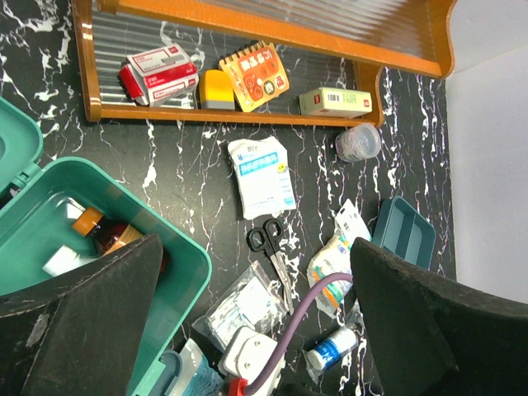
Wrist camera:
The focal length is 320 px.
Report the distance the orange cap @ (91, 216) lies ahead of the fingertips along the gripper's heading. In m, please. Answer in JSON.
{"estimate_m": 0.109}

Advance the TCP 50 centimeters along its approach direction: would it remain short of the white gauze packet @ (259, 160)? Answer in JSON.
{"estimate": false}

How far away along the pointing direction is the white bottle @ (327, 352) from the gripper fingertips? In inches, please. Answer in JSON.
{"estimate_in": 2.1}

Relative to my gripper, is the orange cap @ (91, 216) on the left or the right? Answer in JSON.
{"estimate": "left"}

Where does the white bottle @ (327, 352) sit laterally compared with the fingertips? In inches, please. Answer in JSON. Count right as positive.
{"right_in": 4.1}

